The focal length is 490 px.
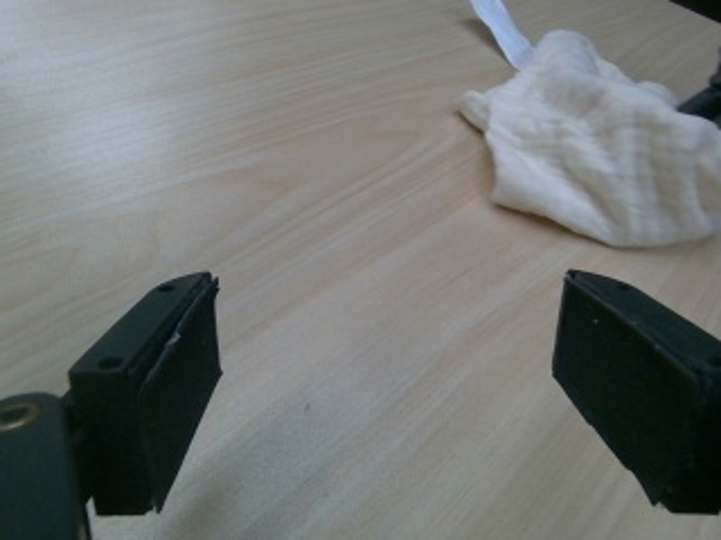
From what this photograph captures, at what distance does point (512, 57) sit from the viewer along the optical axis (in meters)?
0.33

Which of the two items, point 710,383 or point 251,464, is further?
point 251,464

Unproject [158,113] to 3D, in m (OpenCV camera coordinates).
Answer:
(-0.092, -0.071, 0.218)

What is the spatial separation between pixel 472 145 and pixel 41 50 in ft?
0.71

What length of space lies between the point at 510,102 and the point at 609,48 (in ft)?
0.62

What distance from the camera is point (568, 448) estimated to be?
6.11 inches

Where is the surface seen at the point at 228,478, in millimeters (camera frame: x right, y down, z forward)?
(-35, 55, 128)

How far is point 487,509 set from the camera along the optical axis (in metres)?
0.14

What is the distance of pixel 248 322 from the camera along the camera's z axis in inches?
6.26

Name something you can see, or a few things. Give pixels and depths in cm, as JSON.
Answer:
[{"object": "cloth", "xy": [611, 158], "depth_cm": 22.3}]

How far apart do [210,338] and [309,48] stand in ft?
0.79

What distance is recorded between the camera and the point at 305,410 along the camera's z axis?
0.475ft

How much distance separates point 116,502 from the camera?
0.07m

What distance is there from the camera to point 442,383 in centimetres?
16.0

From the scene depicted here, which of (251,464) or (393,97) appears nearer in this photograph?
(251,464)

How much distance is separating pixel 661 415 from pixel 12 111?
0.24m

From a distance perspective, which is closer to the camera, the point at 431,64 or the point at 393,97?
the point at 393,97

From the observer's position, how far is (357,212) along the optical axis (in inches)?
7.99
